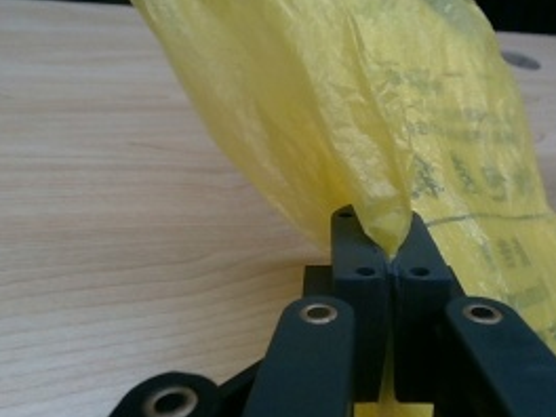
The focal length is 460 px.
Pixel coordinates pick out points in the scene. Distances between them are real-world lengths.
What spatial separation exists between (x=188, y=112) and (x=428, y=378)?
0.858 ft

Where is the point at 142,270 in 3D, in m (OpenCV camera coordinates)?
(-0.058, 0.027, 0.204)

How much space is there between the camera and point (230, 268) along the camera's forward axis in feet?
0.69

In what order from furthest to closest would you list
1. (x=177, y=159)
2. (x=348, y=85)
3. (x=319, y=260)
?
(x=177, y=159) > (x=319, y=260) > (x=348, y=85)

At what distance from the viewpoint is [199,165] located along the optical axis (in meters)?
0.27

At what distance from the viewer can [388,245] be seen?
0.09 metres

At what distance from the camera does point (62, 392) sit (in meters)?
0.16

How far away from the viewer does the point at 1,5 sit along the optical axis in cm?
40.4

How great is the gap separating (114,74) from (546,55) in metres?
0.47

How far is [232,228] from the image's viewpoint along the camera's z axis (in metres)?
0.23

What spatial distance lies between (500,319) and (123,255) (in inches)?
6.84

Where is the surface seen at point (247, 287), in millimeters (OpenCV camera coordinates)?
(-13, 34, 201)

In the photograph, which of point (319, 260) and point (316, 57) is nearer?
point (316, 57)

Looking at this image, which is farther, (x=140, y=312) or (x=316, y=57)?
(x=140, y=312)

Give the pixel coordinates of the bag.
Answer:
(375,100)

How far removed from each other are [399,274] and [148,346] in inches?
4.89

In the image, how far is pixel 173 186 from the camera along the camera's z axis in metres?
0.25

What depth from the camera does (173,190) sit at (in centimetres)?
24.6
